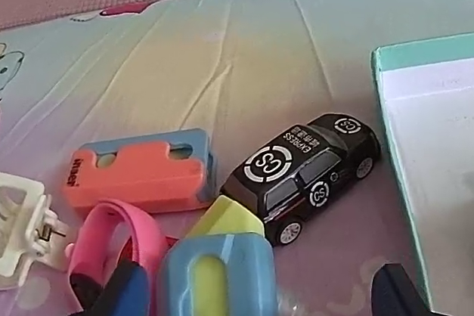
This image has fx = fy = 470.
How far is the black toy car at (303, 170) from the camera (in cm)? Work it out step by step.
Physical size ≈ 3.4 cm
Edge pixels: (274, 137), (331, 201)
Size in the image = √((331 - 274)² + (201 - 137)²) = 86 px
Depth = focal length × physical size / size in the image = 470 × 3.4 / 86 = 18.6 cm
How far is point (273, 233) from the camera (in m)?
0.175
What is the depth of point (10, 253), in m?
0.180
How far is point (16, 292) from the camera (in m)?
0.189
